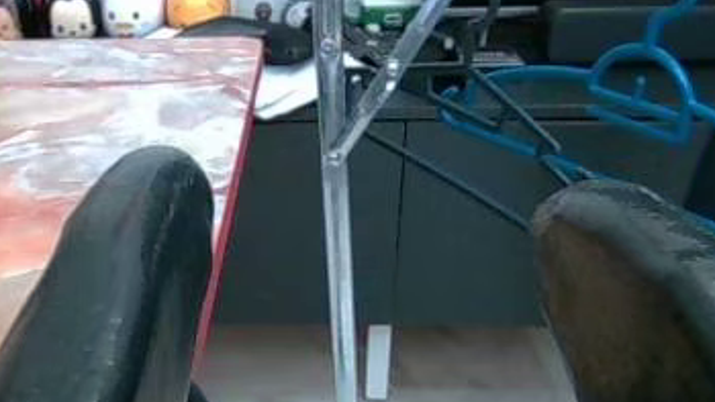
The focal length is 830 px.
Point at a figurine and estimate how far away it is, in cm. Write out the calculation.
Location: (133, 1)
Opposite edges: (105, 5), (164, 5)
Size in the image = 164 - 105 = 59 px
Actual size ≈ 9.2 cm
Depth = focal length × actual size / size in the image = 830 × 9.2 / 59 = 129.4 cm
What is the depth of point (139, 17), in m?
1.289
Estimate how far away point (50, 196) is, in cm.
45.7
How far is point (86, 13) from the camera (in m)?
1.297
